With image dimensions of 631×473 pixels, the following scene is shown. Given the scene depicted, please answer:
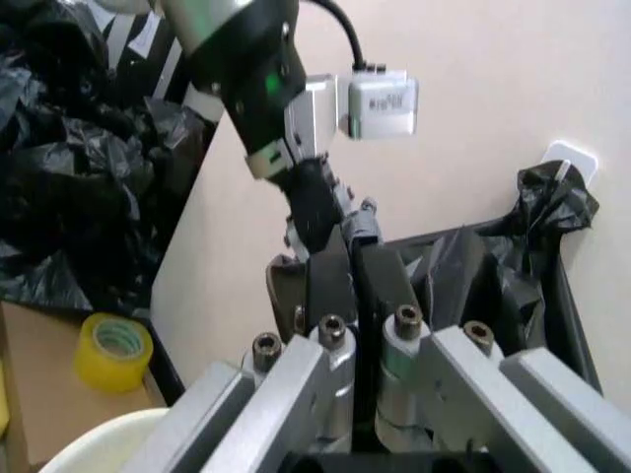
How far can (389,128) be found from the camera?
0.606 feet

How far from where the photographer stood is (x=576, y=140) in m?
0.359

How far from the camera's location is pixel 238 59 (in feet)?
0.511

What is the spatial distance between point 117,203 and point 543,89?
701mm

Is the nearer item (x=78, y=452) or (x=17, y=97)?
(x=78, y=452)

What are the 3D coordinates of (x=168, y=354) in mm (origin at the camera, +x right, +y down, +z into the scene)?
(-302, 184, 668)

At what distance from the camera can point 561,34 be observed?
38.4cm

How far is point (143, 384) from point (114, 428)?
386 millimetres

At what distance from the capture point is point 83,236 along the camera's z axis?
2.027 ft

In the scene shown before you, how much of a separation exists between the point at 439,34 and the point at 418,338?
0.479m

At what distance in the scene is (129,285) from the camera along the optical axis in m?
0.699

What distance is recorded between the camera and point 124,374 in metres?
0.543

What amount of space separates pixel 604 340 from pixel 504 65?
26.7 centimetres

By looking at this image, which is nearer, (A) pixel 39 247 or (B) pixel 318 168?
(B) pixel 318 168

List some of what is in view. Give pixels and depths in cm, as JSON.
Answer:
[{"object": "yellow tape roll", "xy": [114, 344], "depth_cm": 58.7}]

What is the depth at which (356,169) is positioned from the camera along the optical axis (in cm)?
50.7

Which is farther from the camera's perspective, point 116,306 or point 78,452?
point 116,306

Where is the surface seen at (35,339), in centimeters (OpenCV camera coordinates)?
(-45.6, 12.7, 52.3)
